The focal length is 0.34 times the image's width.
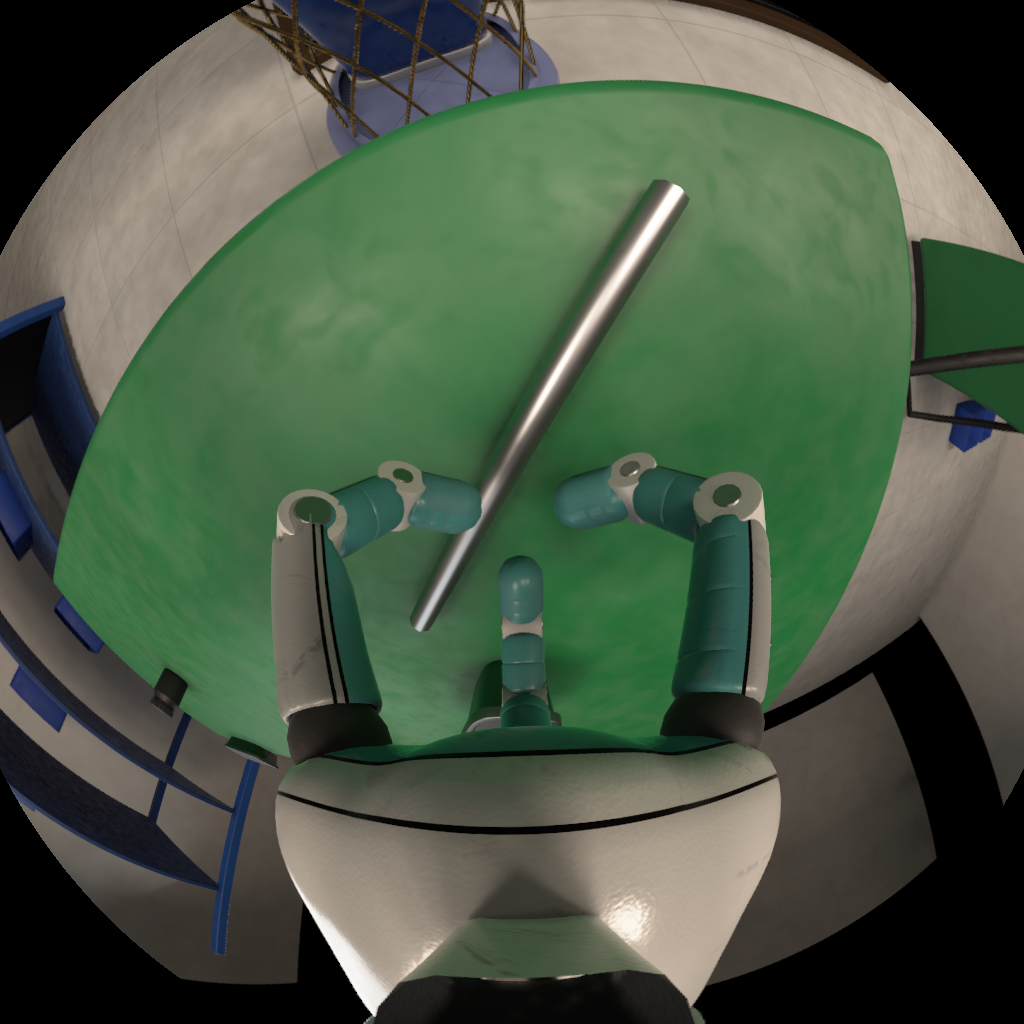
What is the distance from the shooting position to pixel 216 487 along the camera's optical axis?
6.32 inches

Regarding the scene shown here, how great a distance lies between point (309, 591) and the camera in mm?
57

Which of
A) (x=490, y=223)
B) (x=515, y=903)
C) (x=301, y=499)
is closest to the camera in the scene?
(x=515, y=903)

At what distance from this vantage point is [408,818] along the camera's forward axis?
0.02 m

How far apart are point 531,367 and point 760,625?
0.12 metres

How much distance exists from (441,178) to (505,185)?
0.02 meters

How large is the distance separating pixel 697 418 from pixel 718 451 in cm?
2.4

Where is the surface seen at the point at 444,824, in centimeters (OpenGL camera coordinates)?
(-0.6, -2.6, -2.0)

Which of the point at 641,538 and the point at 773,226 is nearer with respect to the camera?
the point at 773,226

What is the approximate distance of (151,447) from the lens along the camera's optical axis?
140mm

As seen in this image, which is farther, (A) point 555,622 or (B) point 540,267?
(A) point 555,622

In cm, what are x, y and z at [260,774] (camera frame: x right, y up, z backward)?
(-321.2, -335.3, -264.6)

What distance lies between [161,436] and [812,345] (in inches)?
14.96

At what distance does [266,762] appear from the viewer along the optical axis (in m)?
0.66

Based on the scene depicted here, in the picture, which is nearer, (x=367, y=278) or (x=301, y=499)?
(x=301, y=499)

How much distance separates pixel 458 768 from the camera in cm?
2.6

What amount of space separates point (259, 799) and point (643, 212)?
17.896 feet

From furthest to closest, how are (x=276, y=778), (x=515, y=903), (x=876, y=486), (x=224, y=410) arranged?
(x=276, y=778)
(x=876, y=486)
(x=224, y=410)
(x=515, y=903)

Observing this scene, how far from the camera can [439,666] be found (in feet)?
0.86

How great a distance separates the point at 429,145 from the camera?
0.242 feet

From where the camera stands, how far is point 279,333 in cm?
11.5

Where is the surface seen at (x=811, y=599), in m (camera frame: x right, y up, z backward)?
(0.279, -0.081, -0.229)

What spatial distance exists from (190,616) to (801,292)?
56.6cm
